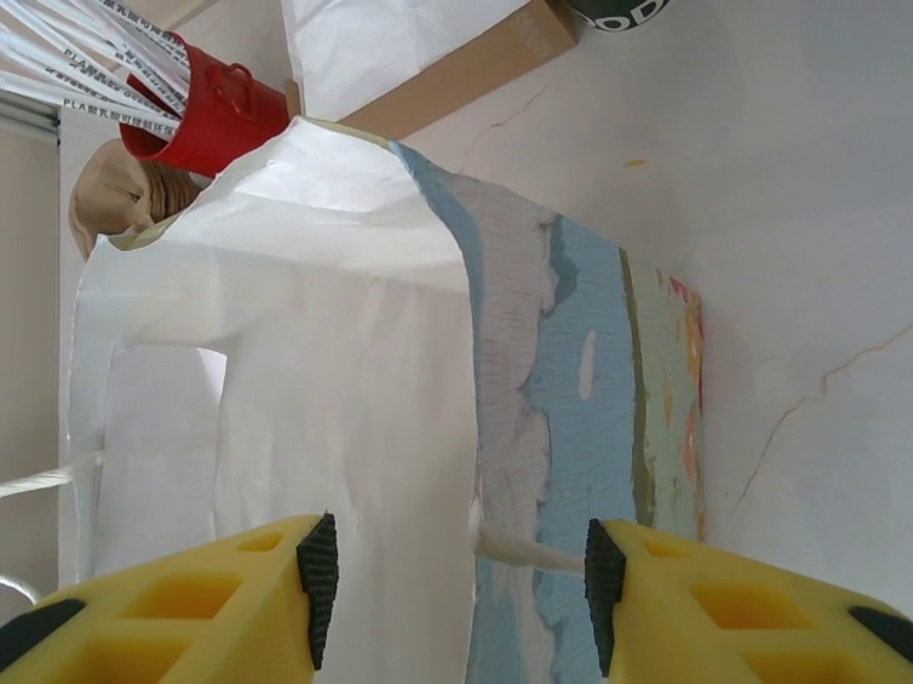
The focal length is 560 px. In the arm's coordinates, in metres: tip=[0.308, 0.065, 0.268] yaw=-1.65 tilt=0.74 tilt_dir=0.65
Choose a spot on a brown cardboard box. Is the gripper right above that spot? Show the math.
Brown cardboard box: at (537, 32)
Spot straight below the gripper: (626, 464)
Gap right in the picture ≈ -0.082 m
Gap up in the picture ≈ 0.240 m
Picture right, in the arm's axes = (cos(yaw), sin(yaw)) = (cos(-1.65), sin(-1.65)) = (-0.079, -0.997)
Picture up, in the arm's axes = (-sin(yaw), cos(yaw)) = (0.997, -0.079)
Move = gap right × picture right + gap up × picture up = -0.082 × (-0.079, -0.997) + 0.240 × (0.997, -0.079) = (0.246, 0.063) m
New position = tip + move = (0.308, 0.065) + (0.246, 0.063) = (0.554, 0.128) m
Distance to move = √(0.246² + 0.063²) = 0.254 m
Lined up (within 0.02 m)? 0.254 ≥ 0.02, so no
